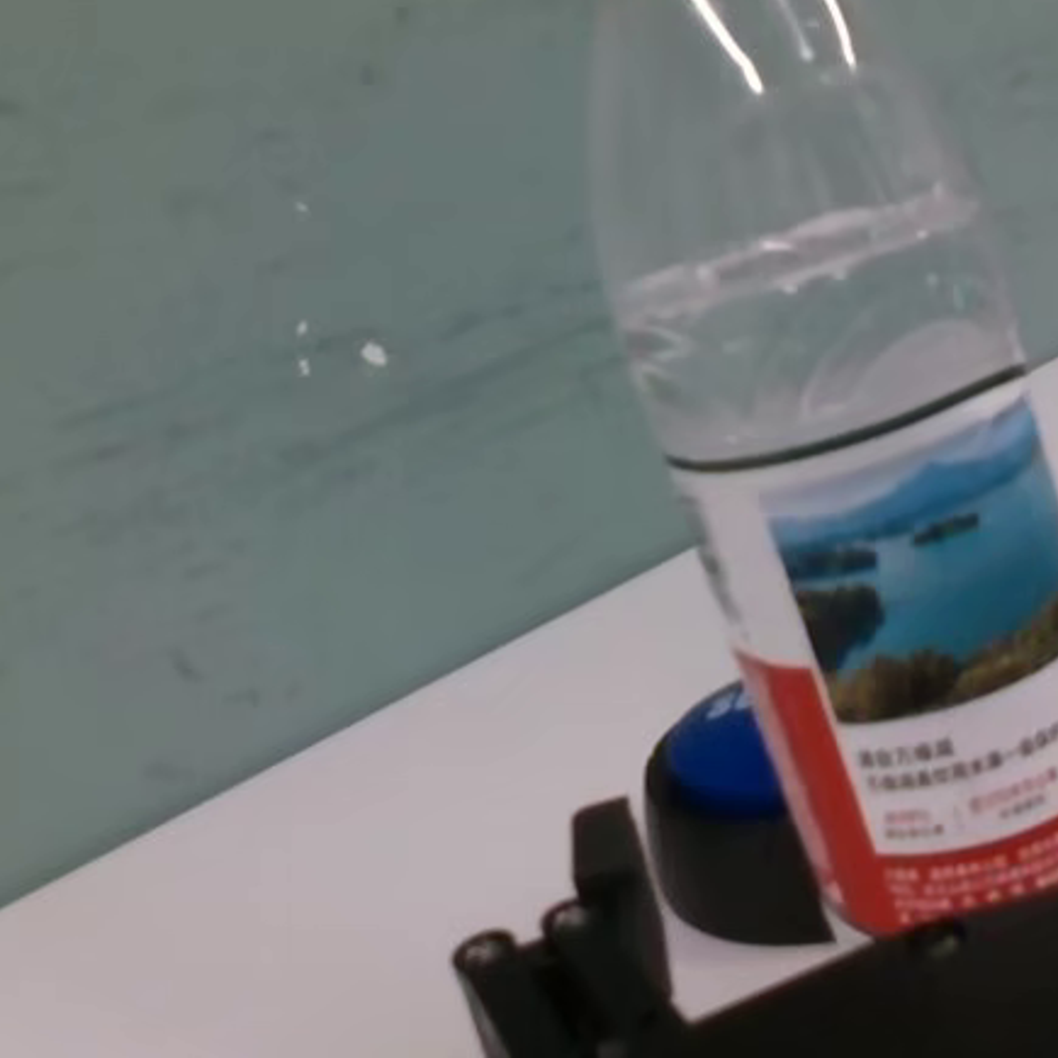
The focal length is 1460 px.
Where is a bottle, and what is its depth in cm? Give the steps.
Pixel: (811, 297)
Opposite edges: (657, 436), (1014, 331)
Span in pixels = √((1014 − 657)² + (436 − 331)²) = 372 px
Physical span ≈ 5.8 cm
Distance from the camera = focal length × physical span ÷ span in pixels = 1460 × 5.8 ÷ 372 = 22.8 cm
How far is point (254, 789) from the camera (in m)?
0.515
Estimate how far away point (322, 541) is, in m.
0.533
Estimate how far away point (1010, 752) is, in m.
0.233
